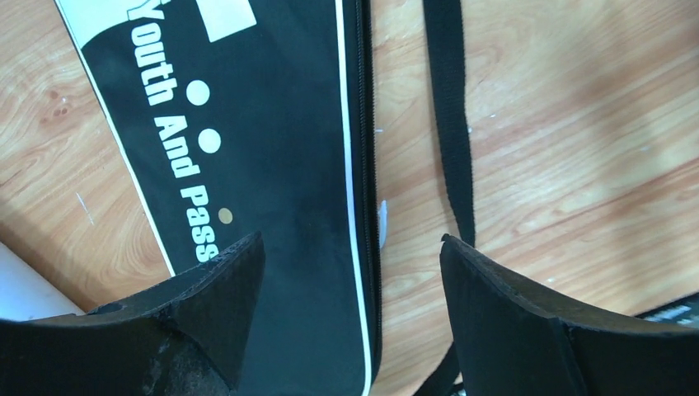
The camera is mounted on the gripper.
In the camera view, which horizontal direction from the strap @ [438, 25] is the gripper in? Left.
How do I get the strap @ [438, 25] to the location of the zipper @ [365, 63]? Answer in camera directions: left/right, up/down, forward/back. Use centimeters. Left by 3.7 centimeters / down by 2.0 centimeters / forward by 0.0 centimeters.
